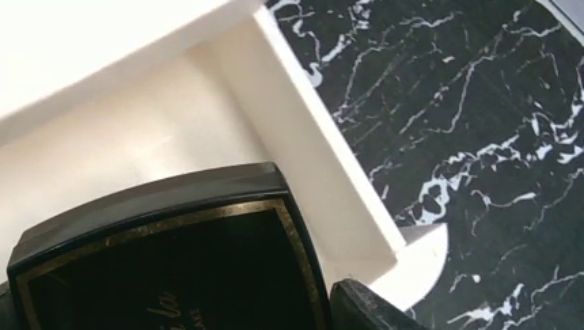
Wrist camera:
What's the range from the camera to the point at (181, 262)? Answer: 0.121 m
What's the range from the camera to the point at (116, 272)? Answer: 0.119 m
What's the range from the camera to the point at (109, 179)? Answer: 0.230 m
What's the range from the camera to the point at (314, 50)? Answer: 0.444 m
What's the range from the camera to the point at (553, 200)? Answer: 0.466 m
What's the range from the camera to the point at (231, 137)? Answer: 0.249 m
